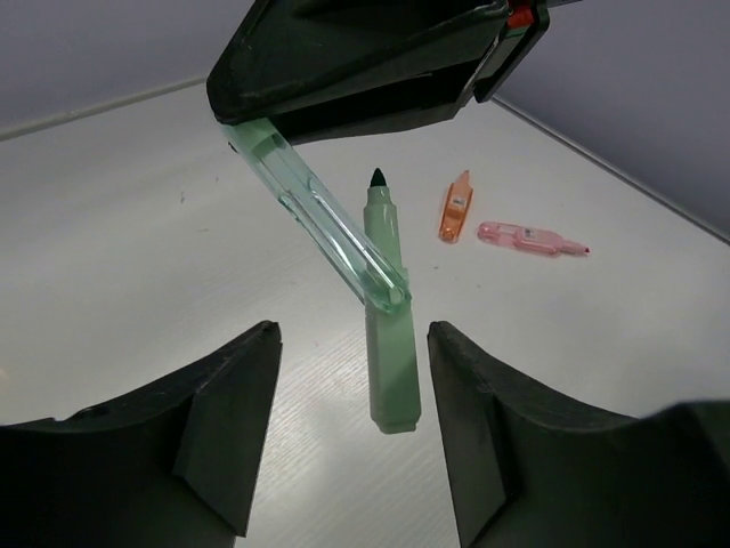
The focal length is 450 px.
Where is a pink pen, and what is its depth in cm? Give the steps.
Pixel: (530, 236)
Edge pixels: (476, 229), (590, 251)
Apparent size = √((590 - 476)² + (251 - 229)²) = 116 px
Real size ≈ 12.2 cm
Depth = focal length × real size / apparent size = 450 × 12.2 / 116 = 47.3 cm
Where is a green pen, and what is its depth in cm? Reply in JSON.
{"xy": [388, 331], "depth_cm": 12.9}
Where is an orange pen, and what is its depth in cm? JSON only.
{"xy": [455, 207], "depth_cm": 47.4}
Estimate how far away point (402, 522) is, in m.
0.293
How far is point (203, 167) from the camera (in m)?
0.487
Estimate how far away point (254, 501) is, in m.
0.291
